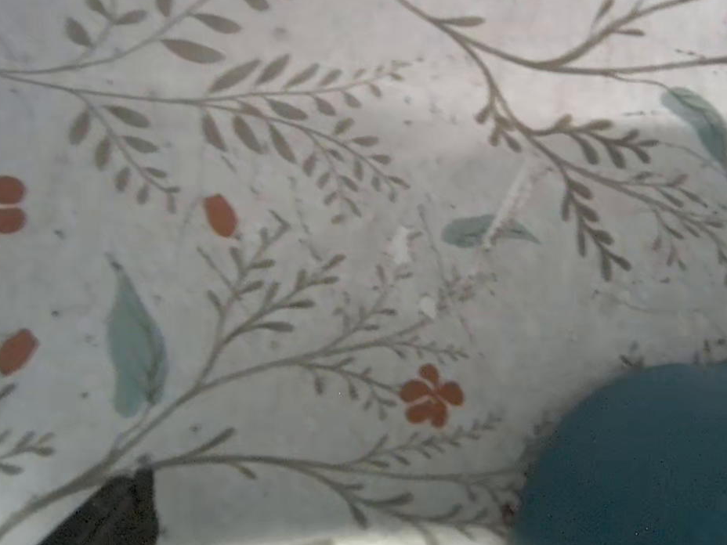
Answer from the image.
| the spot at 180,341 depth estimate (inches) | 4.6 |
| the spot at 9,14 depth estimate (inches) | 4.2 |
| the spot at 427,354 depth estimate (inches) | 5.0 |
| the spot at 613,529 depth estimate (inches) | 3.5 |
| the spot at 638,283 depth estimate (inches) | 5.2 |
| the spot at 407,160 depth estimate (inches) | 4.8 |
